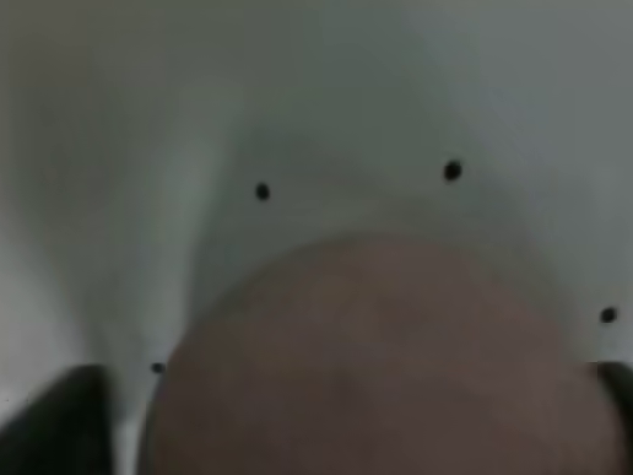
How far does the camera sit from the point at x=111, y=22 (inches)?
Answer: approximately 3.8 in
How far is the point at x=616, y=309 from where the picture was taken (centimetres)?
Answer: approximately 10.6 cm
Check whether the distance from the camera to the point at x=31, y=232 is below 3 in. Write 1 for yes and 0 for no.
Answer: 0
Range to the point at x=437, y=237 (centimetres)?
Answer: approximately 10.5 cm
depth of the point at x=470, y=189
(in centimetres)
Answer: approximately 10.2 cm
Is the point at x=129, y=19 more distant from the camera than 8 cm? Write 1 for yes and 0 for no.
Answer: 1
